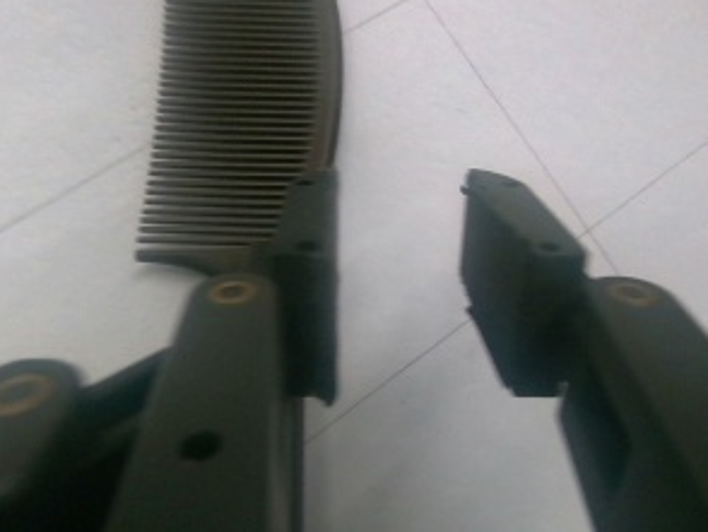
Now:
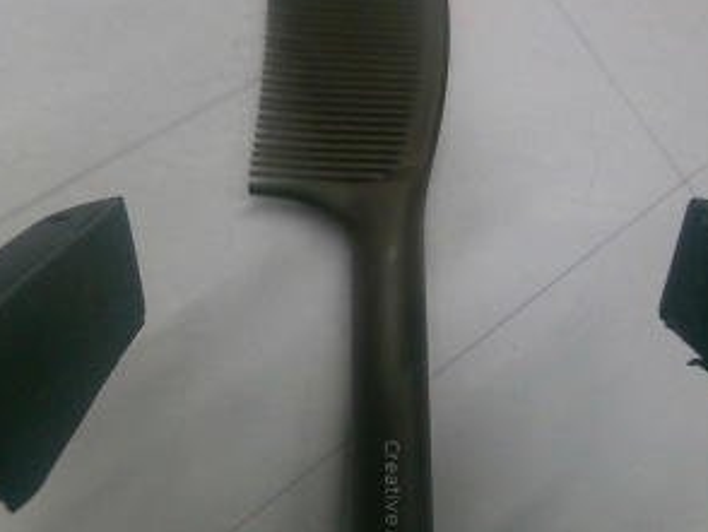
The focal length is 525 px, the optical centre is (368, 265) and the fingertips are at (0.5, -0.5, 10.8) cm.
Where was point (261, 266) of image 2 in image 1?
[150, 328]
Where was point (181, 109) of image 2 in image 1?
[77, 174]
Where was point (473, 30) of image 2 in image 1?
[373, 82]
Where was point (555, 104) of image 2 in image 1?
[456, 156]
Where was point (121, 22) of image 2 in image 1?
[18, 88]
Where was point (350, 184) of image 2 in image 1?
[235, 247]
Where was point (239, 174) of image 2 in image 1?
[131, 238]
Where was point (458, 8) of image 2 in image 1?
[359, 61]
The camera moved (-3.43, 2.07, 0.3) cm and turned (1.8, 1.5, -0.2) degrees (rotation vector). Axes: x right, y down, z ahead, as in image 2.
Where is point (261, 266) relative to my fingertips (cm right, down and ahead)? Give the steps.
Same point in image 1: (150, 328)
Lens distortion: small
Corrected for the turn = (150, 328) rotated by (-1.8, -1.5, 0.2) degrees = (132, 345)
Shift in x = 132 - 261 = -129 px
Pixels from centre = 132 - 368 = -236 px
Depth = (focal length * move right - pixels from centre * move ahead) / shift = (525 * (-3.43) - (-236) * 0.3) / (-129) = (-1800.75 - (-70.8)) / (-129) = -1729.95 / (-129) = 13.4 cm
Right of the camera = (x - centre x) * depth / focal length = (261 - 368) * 13.4 / 525 = -2.7 cm
Down from the camera = (y - centre y) * depth / focal length = (266 - 265) * 13.4 / 525 = 0.0 cm
From the fingertips = (right, down, depth) - fingertips = (-2.7, 0.0, 13.4) - (0.5, -0.5, 10.8) = (-3.2, 0.5, 2.6) cm
If I closed now, would that point be between the fingertips? no
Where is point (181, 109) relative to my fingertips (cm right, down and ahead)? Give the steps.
Same point in image 1: (77, 174)
Lens distortion: small
Corrected for the turn = (77, 174) rotated by (-1.8, -1.5, 0.2) degrees = (61, 189)
Shift in x = 61 - 181 = -120 px
Pixels from centre = 61 - 368 = -307 px
Depth = (focal length * move right - pixels from centre * move ahead) / shift = (525 * (-3.43) - (-307) * 0.3) / (-120) = (-1800.75 - (-92.1)) / (-120) = -1708.65 / (-120) = 14.2 cm
Right of the camera = (x - centre x) * depth / focal length = (181 - 368) * 14.2 / 525 = -5.1 cm
Down from the camera = (y - centre y) * depth / focal length = (109 - 265) * 14.2 / 525 = -4.2 cm
From the fingertips = (right, down, depth) - fingertips = (-5.1, -4.2, 14.2) - (0.5, -0.5, 10.8) = (-5.6, -3.7, 3.4) cm
If I closed now, would that point be between the fingertips? no
